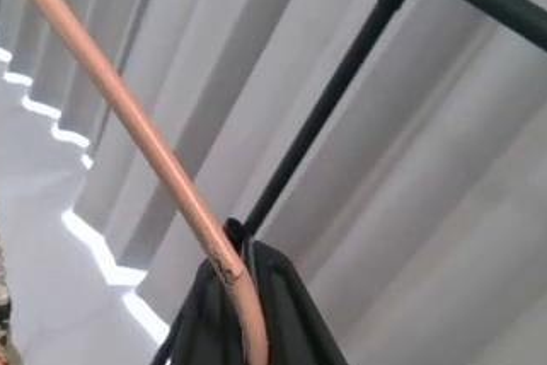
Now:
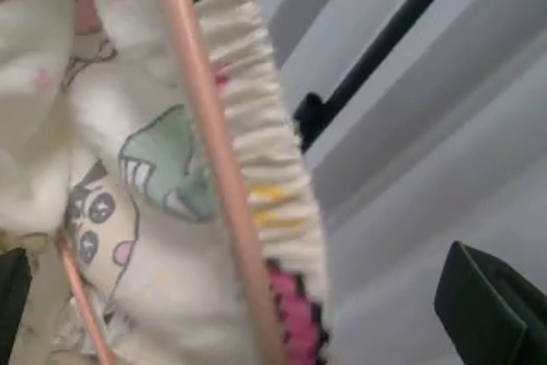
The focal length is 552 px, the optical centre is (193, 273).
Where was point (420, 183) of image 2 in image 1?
[322, 292]
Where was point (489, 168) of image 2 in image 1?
[377, 266]
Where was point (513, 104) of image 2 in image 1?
[382, 212]
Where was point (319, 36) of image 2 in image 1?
[203, 186]
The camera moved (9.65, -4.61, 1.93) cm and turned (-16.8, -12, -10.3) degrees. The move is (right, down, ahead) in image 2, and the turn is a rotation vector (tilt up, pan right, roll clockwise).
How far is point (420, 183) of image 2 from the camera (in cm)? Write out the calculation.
In image 1: (322, 292)
Lens distortion: small
With the camera's turn undone = (322, 292) rotated by (16.8, 12, 10.3) degrees = (467, 159)
Shift in x = 467 - 420 = 47 px
Pixels from centre = 467 - 193 = 274 px
Depth = (focal length * move right - pixels from centre * move ahead) / shift = (552 * 9.65 - 274 * 1.93) / 47 = (5326.8 - 528.82) / 47 = 4797.98 / 47 = 102.1 cm
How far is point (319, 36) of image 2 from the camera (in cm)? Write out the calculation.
In image 1: (203, 186)
Lens distortion: small
With the camera's turn undone = (203, 186) rotated by (16.8, 12, 10.3) degrees = (361, 16)
Shift in x = 361 - 319 = 42 px
Pixels from centre = 361 - 193 = 168 px
Depth = (focal length * move right - pixels from centre * move ahead) / shift = (552 * 9.65 - 168 * 1.93) / 42 = (5326.8 - 324.24) / 42 = 5002.56 / 42 = 119.1 cm
